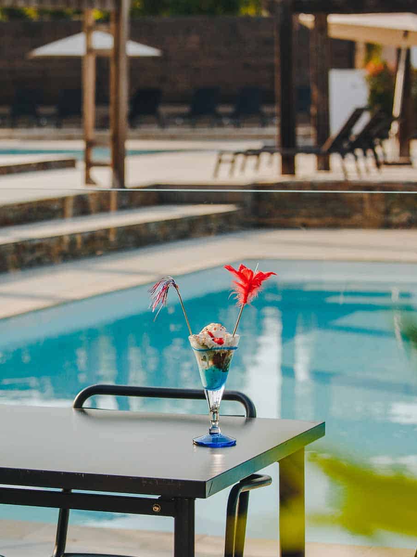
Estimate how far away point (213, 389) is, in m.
2.31
